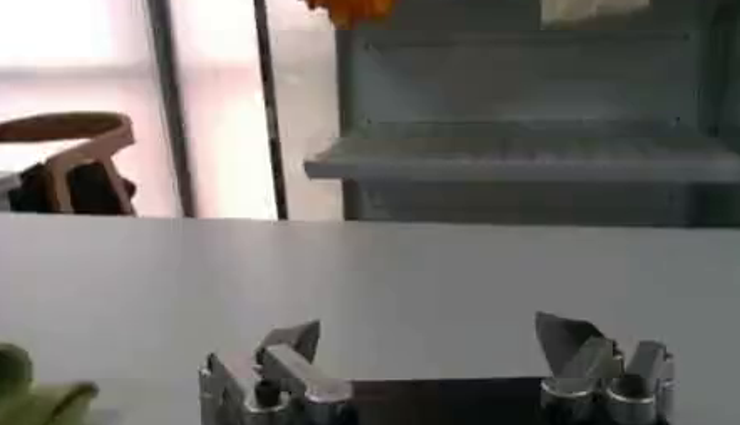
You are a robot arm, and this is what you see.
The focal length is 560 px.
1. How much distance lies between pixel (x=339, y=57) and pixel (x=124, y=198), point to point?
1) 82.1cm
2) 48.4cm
1
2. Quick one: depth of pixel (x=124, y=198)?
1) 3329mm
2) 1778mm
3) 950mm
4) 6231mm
2
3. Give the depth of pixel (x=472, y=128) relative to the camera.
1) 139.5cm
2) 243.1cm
1
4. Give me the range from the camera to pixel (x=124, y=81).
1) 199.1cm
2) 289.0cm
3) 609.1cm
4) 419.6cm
1
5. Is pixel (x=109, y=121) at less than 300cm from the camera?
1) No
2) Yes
2
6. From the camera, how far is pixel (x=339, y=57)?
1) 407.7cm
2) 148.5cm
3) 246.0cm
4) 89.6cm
2
